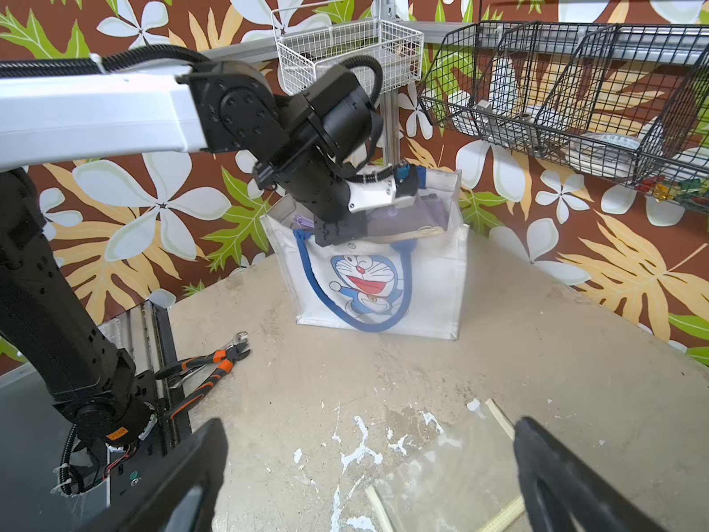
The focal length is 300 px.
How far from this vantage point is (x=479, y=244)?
70.8 centimetres

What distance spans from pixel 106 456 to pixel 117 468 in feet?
0.08

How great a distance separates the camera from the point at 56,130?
0.793 ft

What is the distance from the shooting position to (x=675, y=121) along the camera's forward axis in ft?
1.20

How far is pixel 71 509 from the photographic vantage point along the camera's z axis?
1.432 ft

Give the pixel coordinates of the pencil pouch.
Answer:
(388, 214)

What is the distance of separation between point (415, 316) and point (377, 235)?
0.17m

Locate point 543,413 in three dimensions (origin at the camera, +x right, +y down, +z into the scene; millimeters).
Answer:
(280, 204, 429)

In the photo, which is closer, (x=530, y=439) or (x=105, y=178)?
(x=530, y=439)

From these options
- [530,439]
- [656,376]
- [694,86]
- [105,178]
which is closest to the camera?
[530,439]

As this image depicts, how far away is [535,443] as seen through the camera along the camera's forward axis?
0.08m

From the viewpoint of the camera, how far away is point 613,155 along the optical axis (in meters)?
0.33

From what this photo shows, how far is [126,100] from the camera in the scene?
0.24 meters

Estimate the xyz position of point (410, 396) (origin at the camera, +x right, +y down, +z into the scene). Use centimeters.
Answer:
(9.2, 19.6, 47.7)

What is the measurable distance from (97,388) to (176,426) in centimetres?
15.0

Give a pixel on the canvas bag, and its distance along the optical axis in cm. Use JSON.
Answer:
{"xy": [433, 286], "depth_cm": 47.1}

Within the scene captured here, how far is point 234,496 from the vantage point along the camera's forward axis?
420 millimetres

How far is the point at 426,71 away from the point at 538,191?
14.04 inches
